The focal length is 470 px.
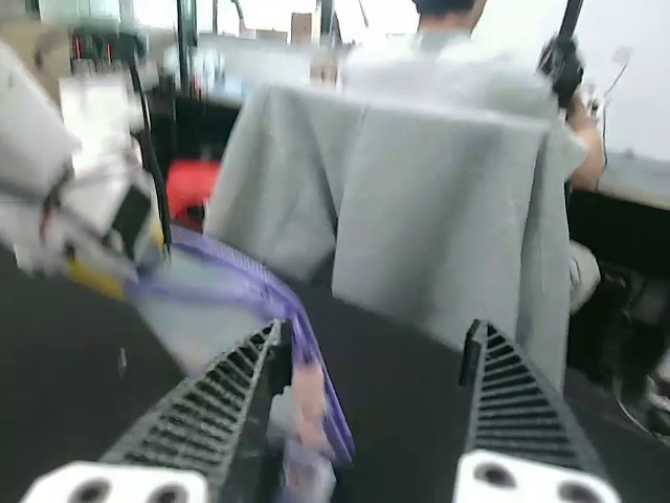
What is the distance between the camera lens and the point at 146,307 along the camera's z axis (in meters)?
0.276

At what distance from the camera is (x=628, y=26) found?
164.1 cm

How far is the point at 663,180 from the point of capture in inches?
49.28

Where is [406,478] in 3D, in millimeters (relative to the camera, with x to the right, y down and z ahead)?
(59, 176, 361)

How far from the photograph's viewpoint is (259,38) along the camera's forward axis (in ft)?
7.030

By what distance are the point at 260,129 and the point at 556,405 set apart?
2.167ft

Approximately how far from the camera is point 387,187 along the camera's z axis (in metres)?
0.622

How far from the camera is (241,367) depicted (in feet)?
0.354

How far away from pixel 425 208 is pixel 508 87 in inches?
7.96

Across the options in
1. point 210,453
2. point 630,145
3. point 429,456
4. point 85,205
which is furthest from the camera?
point 630,145

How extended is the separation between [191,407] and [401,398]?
36.9cm

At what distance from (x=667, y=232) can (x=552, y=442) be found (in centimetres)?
132.1

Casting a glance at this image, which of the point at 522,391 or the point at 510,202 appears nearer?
the point at 522,391

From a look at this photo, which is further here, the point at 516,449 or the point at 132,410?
the point at 132,410

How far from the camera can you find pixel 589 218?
1.193 metres

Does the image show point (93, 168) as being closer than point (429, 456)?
Yes

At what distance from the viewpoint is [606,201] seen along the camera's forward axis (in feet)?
3.819

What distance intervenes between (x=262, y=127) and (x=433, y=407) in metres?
0.463

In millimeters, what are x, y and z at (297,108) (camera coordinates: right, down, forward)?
(-43, -196, 673)

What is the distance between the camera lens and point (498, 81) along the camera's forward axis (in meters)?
0.639

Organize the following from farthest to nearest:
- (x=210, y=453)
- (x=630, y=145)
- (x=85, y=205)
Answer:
(x=630, y=145), (x=85, y=205), (x=210, y=453)

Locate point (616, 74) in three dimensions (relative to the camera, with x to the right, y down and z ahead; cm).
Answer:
(102.4, -61.0, 169.3)

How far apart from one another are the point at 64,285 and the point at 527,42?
1870mm
